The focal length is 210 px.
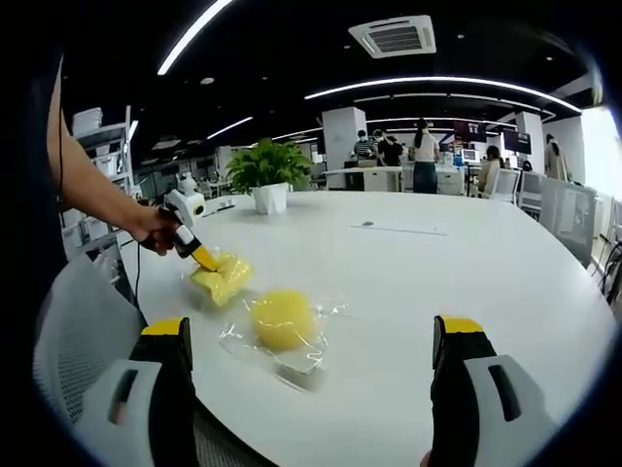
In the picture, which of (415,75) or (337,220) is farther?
(415,75)

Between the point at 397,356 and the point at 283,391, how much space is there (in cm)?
12.6

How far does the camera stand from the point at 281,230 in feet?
2.184

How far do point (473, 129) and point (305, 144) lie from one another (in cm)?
453.9

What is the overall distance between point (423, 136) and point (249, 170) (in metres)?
2.511

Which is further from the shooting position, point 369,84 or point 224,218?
point 369,84

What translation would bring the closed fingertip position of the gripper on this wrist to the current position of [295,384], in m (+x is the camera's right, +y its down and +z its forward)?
(-0.028, 0.099, 0.035)

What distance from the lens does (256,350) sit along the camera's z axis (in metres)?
0.210

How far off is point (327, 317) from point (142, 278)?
18.98 inches

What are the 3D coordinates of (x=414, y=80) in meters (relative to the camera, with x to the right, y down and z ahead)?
(1.925, -2.844, 2.741)

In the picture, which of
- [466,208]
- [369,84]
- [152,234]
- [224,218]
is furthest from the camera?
[369,84]

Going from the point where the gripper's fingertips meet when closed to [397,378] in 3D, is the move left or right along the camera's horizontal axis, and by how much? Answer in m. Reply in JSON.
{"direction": "right", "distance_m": 0.074}

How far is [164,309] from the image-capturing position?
27.9 centimetres

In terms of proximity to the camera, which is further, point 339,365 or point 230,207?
point 230,207

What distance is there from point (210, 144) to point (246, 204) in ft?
18.905

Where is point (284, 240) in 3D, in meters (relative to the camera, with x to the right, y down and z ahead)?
(-0.080, 0.028, 0.570)

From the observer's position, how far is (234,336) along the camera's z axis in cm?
23.3

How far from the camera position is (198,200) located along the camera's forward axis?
356mm

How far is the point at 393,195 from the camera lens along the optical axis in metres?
1.103

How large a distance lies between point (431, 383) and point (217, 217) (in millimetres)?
1091

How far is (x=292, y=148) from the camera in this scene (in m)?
0.843

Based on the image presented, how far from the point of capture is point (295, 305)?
23.2cm

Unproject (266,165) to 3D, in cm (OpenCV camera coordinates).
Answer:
(-18.3, -25.9, 77.7)

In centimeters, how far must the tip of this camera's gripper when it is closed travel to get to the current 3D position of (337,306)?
16.5

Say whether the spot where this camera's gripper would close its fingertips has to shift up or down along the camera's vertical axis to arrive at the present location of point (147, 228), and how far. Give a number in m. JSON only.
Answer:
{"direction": "up", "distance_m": 0.060}

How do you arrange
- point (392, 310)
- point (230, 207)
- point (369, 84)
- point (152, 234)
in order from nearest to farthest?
point (392, 310) → point (152, 234) → point (230, 207) → point (369, 84)

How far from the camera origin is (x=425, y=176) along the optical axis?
2375 millimetres
